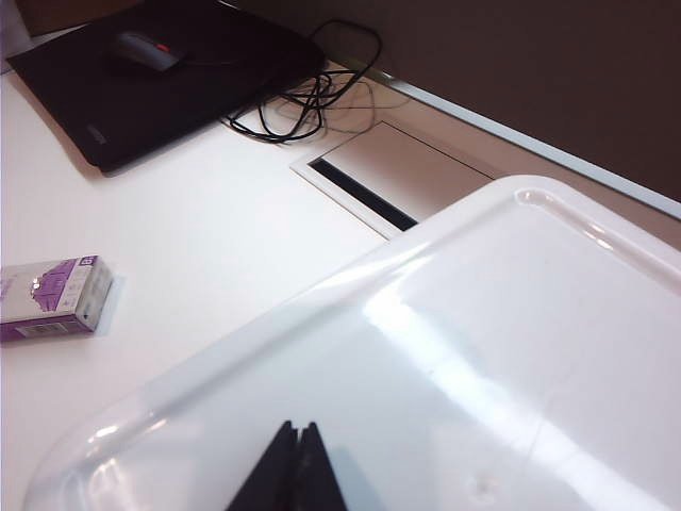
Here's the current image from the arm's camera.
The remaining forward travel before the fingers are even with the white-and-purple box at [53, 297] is 7.9 in.
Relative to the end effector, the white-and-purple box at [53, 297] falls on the left.
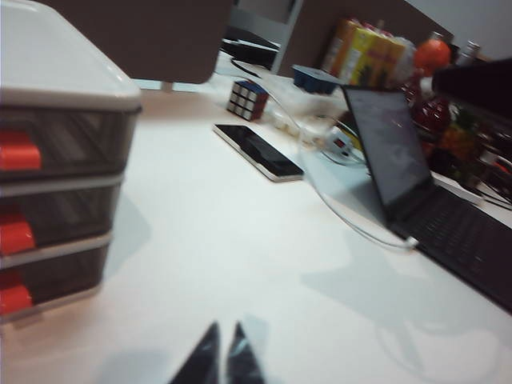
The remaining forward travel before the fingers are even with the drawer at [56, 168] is 4.5 in.
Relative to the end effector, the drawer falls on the left.
